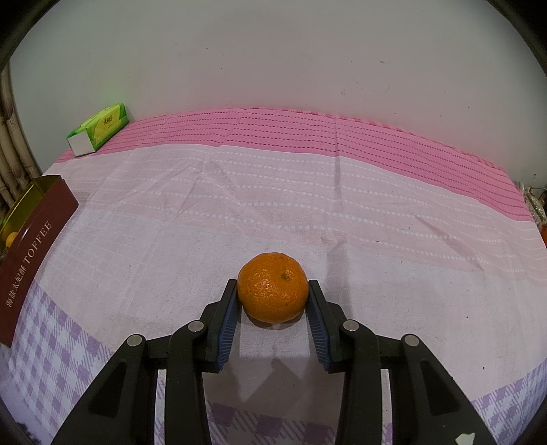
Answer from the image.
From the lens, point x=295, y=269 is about 11.1 cm away.
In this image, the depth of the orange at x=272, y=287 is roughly 10.2 cm.
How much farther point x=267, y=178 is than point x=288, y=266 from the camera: 9.5 cm.
